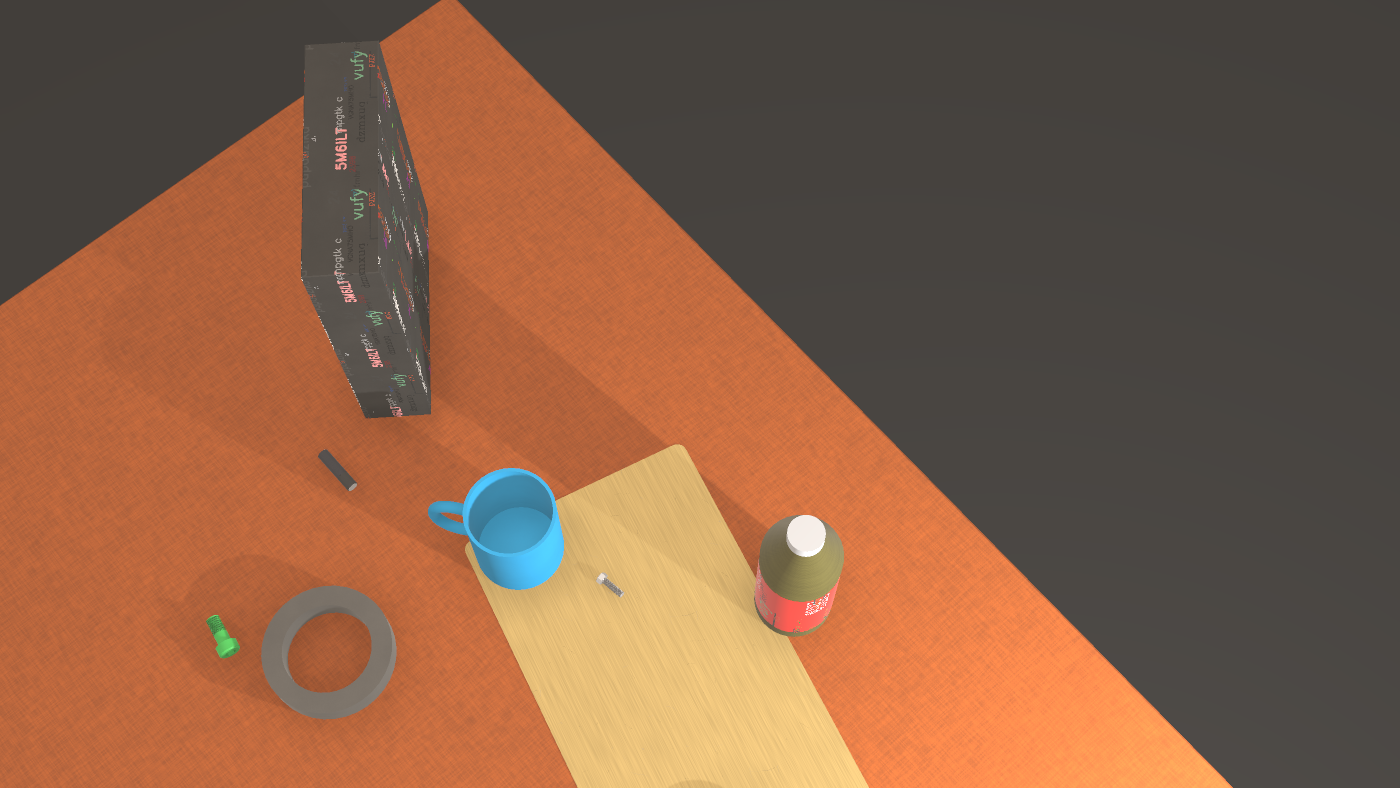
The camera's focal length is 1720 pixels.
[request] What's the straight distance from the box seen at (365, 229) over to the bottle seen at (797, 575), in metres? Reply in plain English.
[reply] It's about 0.43 m.
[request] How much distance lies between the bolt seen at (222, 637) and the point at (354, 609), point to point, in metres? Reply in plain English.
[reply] Looks like 0.12 m.
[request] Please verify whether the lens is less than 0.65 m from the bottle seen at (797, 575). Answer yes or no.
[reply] no
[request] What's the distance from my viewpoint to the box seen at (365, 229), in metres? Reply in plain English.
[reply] Around 1.32 m.
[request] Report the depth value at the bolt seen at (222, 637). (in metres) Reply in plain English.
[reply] 1.47 m, roughly.
